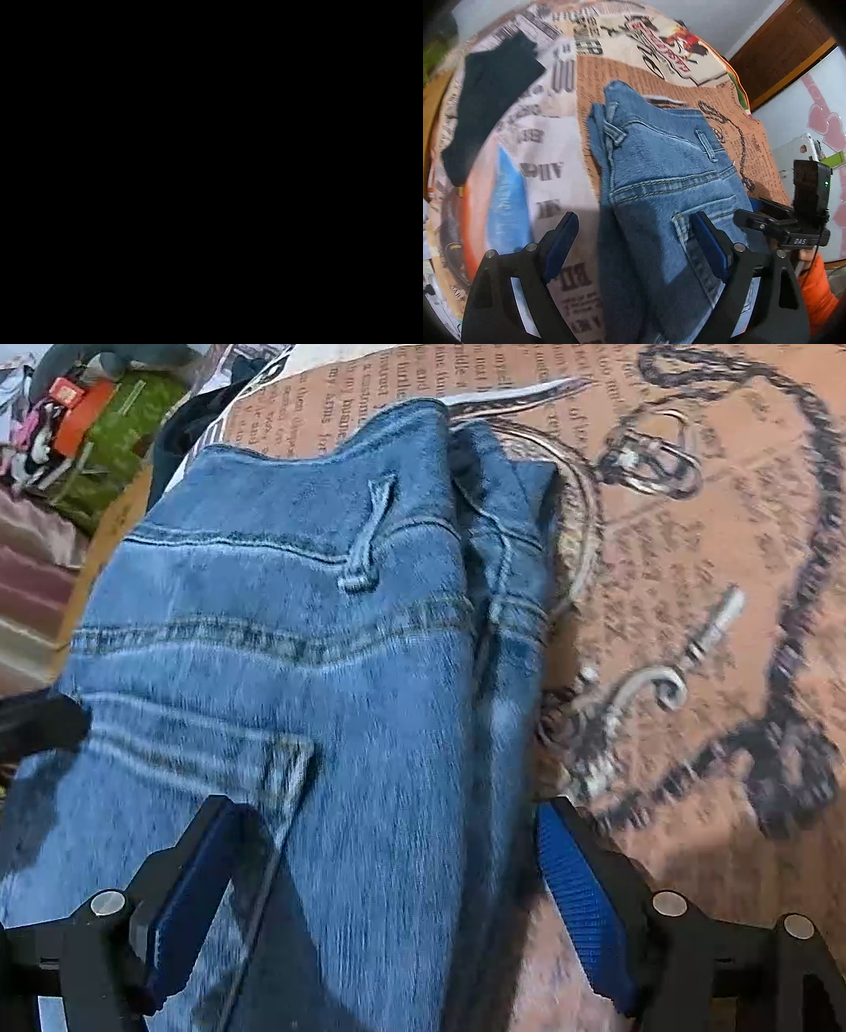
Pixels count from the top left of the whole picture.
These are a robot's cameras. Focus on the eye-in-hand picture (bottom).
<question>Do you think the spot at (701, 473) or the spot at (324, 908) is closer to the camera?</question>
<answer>The spot at (324, 908).</answer>
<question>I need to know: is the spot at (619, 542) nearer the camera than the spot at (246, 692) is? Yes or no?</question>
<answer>No.</answer>
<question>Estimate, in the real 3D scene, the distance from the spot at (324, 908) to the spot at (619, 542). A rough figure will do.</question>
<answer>Approx. 14 centimetres.</answer>
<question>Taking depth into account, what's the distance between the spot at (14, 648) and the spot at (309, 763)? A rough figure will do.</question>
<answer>Approx. 179 centimetres.</answer>
